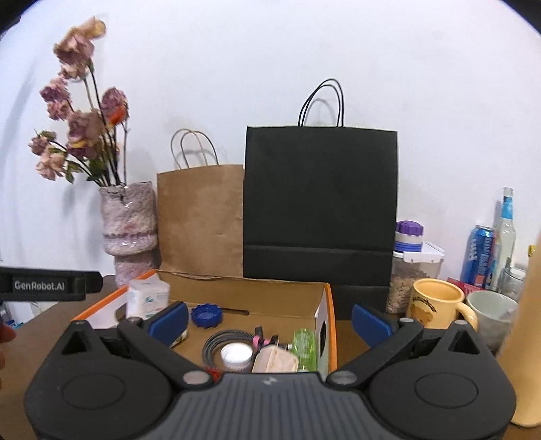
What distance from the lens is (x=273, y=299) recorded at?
0.428 meters

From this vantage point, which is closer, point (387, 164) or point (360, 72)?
point (387, 164)

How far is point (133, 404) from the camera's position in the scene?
4.1cm

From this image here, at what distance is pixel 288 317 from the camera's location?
430 millimetres

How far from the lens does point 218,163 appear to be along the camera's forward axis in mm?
510

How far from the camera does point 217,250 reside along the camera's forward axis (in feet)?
1.553

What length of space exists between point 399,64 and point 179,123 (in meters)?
0.518

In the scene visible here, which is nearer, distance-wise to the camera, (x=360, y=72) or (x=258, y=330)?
(x=258, y=330)

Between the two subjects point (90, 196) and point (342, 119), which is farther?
point (90, 196)

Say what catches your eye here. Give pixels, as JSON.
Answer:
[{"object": "coiled grey cable", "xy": [216, 342]}]

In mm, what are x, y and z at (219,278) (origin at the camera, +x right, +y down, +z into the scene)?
(-92, 60, 437)

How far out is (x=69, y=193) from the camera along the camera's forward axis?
0.598 metres

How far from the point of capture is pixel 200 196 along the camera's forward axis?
46.9 cm

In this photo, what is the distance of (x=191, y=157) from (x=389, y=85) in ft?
1.523

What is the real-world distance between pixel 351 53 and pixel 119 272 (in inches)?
27.69

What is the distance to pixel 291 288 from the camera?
1.367 ft

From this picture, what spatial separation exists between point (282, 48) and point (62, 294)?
0.573 metres

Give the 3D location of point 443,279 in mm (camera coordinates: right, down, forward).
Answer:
(414, 84, 501)
